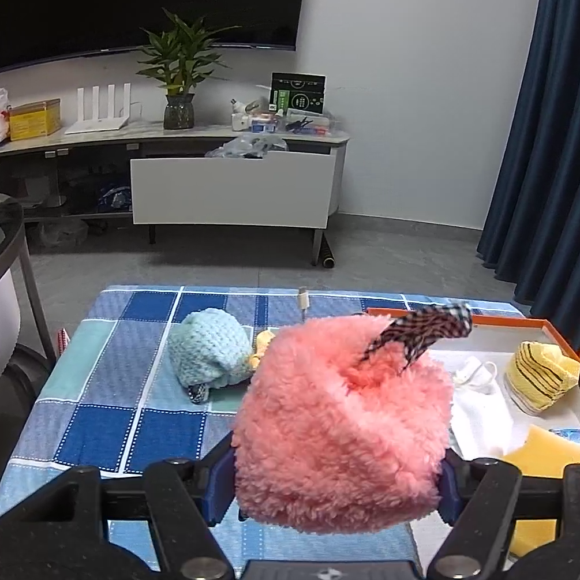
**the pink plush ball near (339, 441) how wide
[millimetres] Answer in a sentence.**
Side to side, the width of the pink plush ball near (339, 441) is about 62 millimeters.

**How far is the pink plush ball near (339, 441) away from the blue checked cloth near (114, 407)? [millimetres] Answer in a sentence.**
The segment joining the pink plush ball near (339, 441) and the blue checked cloth near (114, 407) has a length of 272 millimeters.

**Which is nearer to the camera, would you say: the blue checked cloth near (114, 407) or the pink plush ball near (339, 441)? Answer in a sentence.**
Looking at the blue checked cloth near (114, 407) and the pink plush ball near (339, 441), what sits nearer the lens is the pink plush ball.

